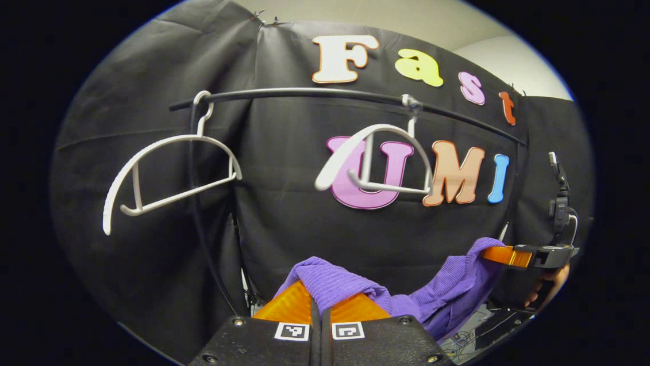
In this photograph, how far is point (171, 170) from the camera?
0.994 feet

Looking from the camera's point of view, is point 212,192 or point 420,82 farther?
point 420,82

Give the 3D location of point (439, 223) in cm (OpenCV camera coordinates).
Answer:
(49.6, 19.2, 66.7)

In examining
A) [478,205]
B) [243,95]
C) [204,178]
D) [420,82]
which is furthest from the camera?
[478,205]

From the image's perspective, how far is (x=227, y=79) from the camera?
17.15 inches

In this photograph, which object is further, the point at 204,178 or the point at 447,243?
the point at 447,243

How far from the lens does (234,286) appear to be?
0.569m

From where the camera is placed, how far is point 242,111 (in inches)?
20.33

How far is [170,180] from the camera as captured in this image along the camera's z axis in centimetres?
30.2

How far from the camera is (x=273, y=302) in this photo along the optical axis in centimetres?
8.5

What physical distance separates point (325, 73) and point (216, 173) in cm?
55.8

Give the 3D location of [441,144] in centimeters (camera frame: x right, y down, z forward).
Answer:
(44.3, -17.1, 58.9)

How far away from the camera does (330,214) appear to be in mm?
655

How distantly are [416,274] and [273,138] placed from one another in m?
0.924

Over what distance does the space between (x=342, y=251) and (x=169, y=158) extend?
67.2 cm

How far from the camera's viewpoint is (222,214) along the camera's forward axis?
547 millimetres

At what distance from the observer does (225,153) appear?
503mm

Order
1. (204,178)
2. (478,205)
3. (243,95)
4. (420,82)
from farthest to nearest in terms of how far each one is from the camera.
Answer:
1. (478,205)
2. (420,82)
3. (204,178)
4. (243,95)

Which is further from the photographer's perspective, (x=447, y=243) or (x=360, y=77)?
(x=447, y=243)

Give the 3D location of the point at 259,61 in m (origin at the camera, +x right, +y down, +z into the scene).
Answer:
(-0.256, -0.554, 0.550)

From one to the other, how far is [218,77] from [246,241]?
2.192 ft

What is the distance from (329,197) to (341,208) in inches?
2.50

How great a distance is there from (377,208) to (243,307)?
2.537ft
